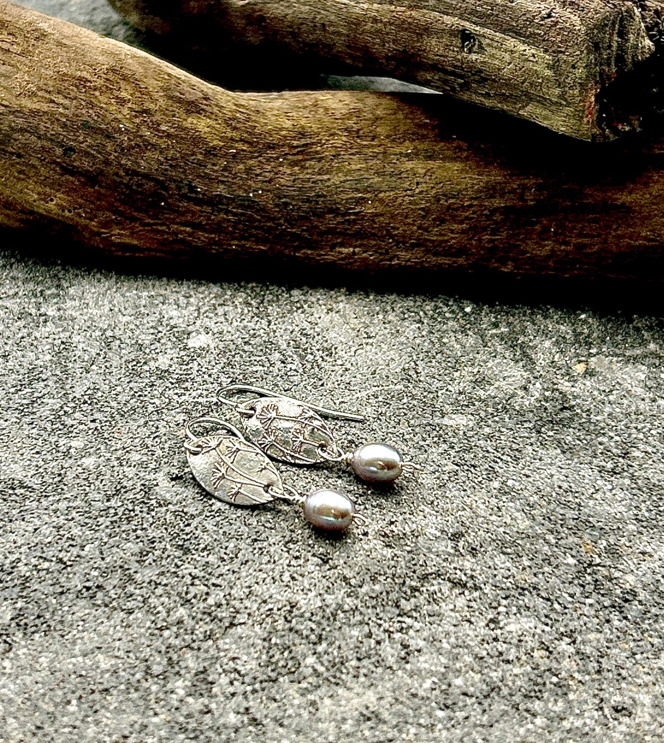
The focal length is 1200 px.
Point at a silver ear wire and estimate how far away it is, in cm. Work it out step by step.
Location: (279, 394)
Opposite edges: (219, 388), (363, 418)
Size in the image = sqrt((363 - 219)^2 + (418 - 388)^2) = 147 px
Physical size: about 2.4 cm
Depth = focal length * physical size / size in the image = 1200 * 2.4 / 147 = 19.6 cm
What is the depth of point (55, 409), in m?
0.19
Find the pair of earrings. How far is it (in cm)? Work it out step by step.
Location: (282, 443)
Opposite edges: (187, 434), (414, 467)
Size in the image = sqrt((414 - 187)^2 + (467 - 434)^2) = 229 px
Physical size: about 3.5 cm
Depth = focal length * physical size / size in the image = 1200 * 3.5 / 229 = 18.3 cm
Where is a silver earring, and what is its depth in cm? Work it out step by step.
Location: (307, 434)
Opposite edges: (217, 396), (415, 469)
Size in the image = sqrt((415 - 217)^2 + (469 - 396)^2) = 211 px
Physical size: about 3.3 cm
Depth = focal length * physical size / size in the image = 1200 * 3.3 / 211 = 18.8 cm
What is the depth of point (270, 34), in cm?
23.5
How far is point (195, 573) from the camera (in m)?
0.17
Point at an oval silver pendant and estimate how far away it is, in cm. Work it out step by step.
Location: (288, 431)
Opposite edges: (242, 407), (337, 453)
Size in the image = sqrt((337 - 242)^2 + (453 - 407)^2) = 106 px
Physical size: about 1.7 cm
Depth = focal length * physical size / size in the image = 1200 * 1.7 / 106 = 19.2 cm
